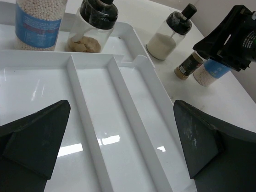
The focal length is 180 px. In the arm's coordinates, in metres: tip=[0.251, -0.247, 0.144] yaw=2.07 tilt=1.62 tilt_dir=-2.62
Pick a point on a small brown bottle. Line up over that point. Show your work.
Small brown bottle: at (187, 64)
Spot straight below the gripper: (77, 156)
Gap right in the picture ≈ 0.215 m
Gap up in the picture ≈ 0.242 m
Picture right, in the arm's axes = (cos(yaw), sin(yaw)) = (cos(2.07), sin(2.07)) = (-0.479, 0.878)
Picture up, in the arm's axes = (-sin(yaw), cos(yaw)) = (-0.878, -0.479)
Move = gap right * picture right + gap up * picture up = 0.215 * (-0.479, 0.878) + 0.242 * (-0.878, -0.479) = (-0.315, 0.073) m
New position = tip + move = (0.251, -0.247) + (-0.315, 0.073) = (-0.064, -0.174) m
Length of the move = sqrt((-0.315)^2 + 0.073^2) = 0.323 m
Already lined up (within 0.02 m)? 0.323 >= 0.02, so no
